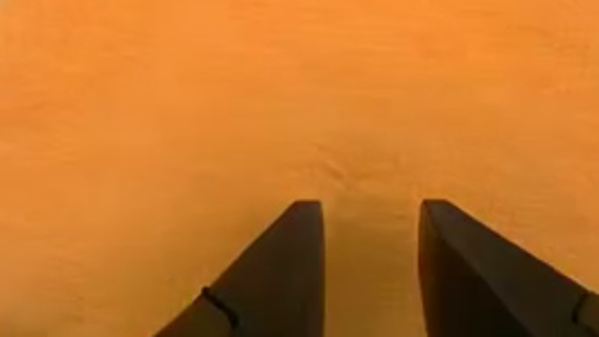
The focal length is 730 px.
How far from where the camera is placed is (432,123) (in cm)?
12.8

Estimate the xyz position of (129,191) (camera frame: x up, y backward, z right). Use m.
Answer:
(-0.004, -0.126, -0.029)

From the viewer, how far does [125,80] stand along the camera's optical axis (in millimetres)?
128

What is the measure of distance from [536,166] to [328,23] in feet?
0.146

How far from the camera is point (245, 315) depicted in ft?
0.234

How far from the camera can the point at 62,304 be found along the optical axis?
124 millimetres

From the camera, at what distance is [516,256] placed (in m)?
0.086

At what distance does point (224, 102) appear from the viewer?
0.128 m

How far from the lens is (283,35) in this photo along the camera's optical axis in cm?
13.0

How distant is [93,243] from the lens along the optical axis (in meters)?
0.125

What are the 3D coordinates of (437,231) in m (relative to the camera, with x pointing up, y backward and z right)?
(-0.008, -0.095, 0.018)

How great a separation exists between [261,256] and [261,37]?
2.18 inches

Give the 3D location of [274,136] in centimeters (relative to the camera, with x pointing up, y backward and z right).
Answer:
(0.6, -12.8, -0.4)

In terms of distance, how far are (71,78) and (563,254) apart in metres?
0.091

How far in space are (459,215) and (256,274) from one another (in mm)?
34

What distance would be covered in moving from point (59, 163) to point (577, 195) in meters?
0.090

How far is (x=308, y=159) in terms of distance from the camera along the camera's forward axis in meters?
0.127
